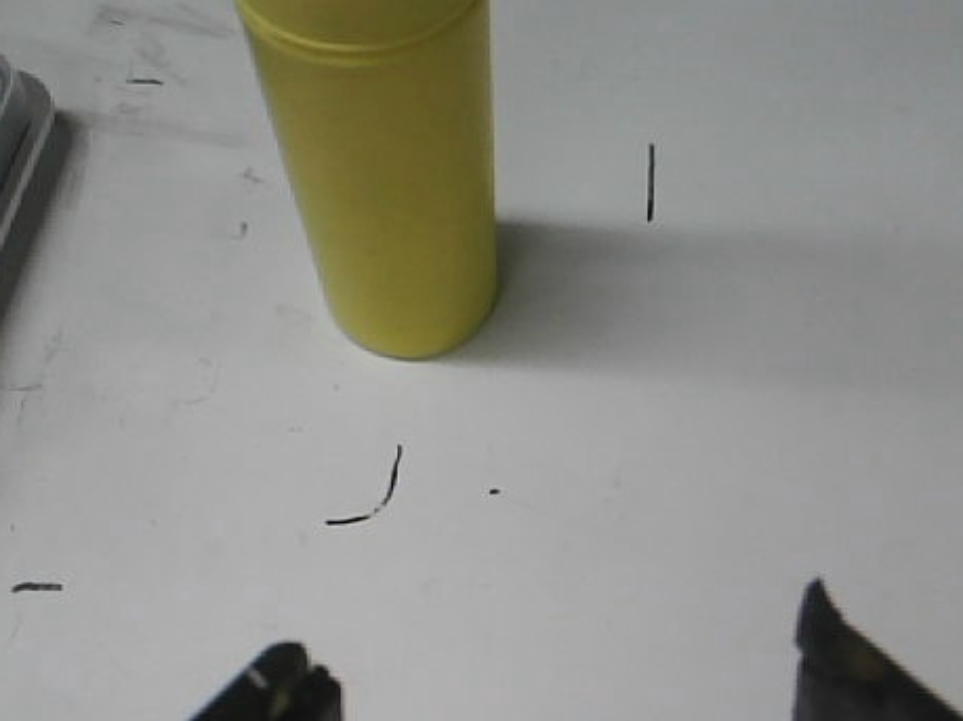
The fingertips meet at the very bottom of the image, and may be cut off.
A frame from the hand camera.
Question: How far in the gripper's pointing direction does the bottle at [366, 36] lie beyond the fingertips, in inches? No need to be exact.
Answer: roughly 6 in

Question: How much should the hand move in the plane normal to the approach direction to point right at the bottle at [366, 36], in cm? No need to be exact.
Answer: 4 cm left, 7 cm up

